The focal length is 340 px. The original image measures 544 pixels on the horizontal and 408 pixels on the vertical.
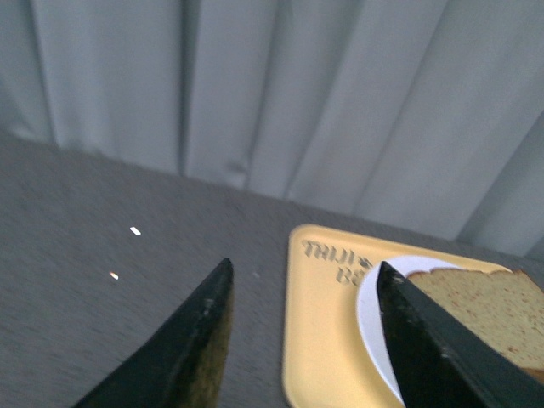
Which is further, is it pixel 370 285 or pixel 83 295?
pixel 370 285

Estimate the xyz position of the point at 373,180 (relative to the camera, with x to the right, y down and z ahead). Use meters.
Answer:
(0.135, -0.038, 0.451)

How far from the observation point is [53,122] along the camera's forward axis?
45.9 cm

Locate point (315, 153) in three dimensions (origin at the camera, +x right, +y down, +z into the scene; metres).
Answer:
(0.056, -0.070, 0.429)

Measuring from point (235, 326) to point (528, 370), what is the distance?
233mm

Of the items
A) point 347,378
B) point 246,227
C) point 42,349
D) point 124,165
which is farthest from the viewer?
point 124,165

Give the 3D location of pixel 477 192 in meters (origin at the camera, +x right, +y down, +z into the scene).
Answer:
(0.272, -0.022, 0.445)

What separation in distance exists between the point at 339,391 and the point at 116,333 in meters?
0.194

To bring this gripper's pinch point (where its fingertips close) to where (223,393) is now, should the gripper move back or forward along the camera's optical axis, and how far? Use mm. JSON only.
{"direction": "forward", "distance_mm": 162}

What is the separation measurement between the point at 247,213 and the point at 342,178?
134 mm

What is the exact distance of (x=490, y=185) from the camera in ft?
1.439

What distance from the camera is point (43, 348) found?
26.2cm

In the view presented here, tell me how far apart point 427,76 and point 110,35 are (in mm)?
354

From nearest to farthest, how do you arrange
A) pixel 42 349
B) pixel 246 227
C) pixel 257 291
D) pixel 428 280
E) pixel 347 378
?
pixel 42 349 < pixel 347 378 < pixel 428 280 < pixel 257 291 < pixel 246 227

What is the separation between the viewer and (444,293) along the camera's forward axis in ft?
1.008

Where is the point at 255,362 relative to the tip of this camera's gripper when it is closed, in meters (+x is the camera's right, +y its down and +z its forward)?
(-0.024, 0.114, 0.189)

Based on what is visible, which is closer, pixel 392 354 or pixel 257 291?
pixel 392 354

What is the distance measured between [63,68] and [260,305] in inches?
14.48

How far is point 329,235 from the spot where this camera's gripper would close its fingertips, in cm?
34.3

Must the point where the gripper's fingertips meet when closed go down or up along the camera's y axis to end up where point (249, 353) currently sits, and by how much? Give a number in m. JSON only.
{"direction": "down", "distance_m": 0.108}

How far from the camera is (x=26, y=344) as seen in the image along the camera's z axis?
0.262 metres

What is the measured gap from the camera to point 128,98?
16.59 inches

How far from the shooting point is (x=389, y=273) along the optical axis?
0.091 meters

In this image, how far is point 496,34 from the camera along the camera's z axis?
0.336 meters

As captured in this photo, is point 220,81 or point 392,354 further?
point 220,81

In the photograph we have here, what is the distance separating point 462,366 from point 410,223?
17.89 inches

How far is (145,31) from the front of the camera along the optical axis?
37.1cm
